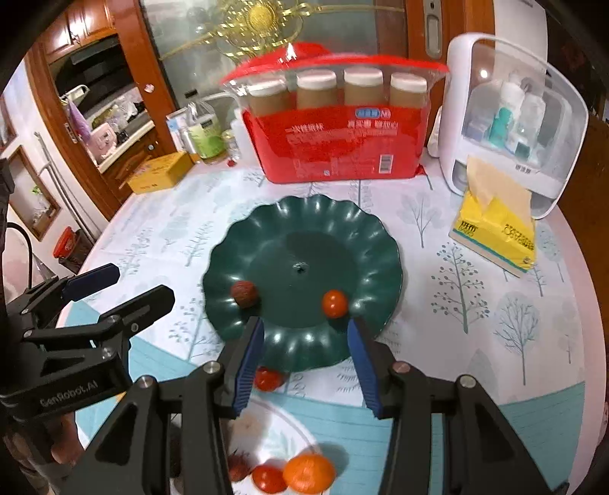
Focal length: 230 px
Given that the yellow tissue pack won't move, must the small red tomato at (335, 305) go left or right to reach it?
right
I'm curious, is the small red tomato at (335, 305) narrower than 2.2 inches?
yes
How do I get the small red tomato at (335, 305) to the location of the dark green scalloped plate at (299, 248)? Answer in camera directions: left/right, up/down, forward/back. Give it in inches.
left: 1.5 inches / up: 2.4 inches / forward: 2.9 inches
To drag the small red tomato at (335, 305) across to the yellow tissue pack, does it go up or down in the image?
up
